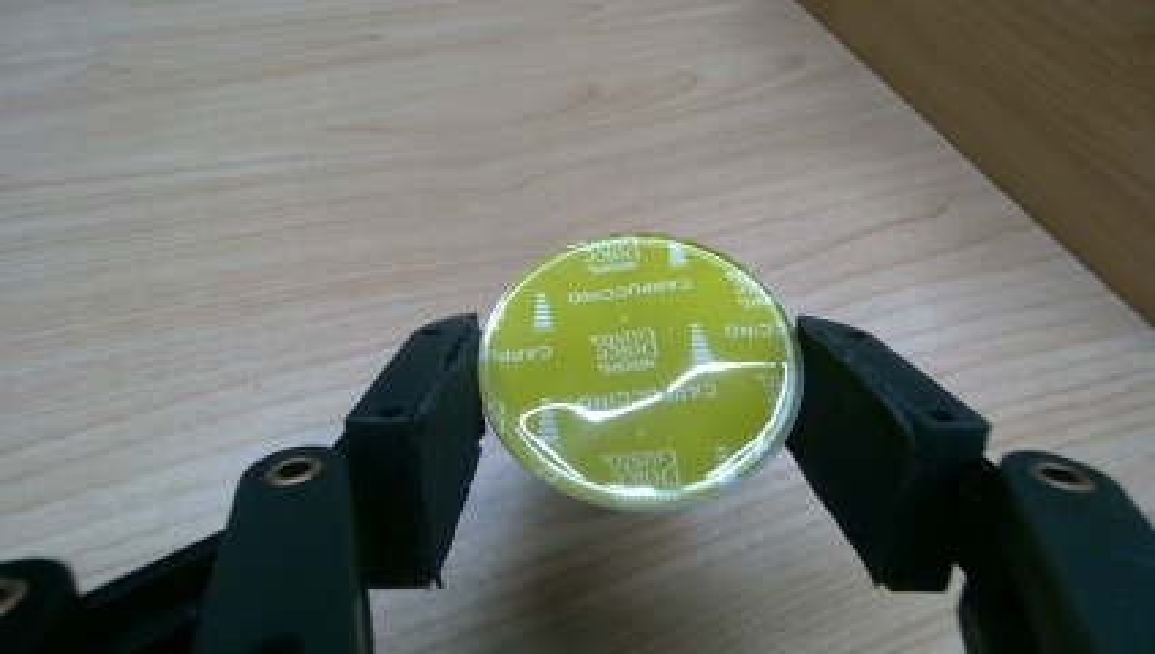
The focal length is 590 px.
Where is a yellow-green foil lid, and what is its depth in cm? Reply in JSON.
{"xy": [638, 371], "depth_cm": 8.5}
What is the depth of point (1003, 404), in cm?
15.4
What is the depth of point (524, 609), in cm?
12.1
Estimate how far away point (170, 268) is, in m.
0.168
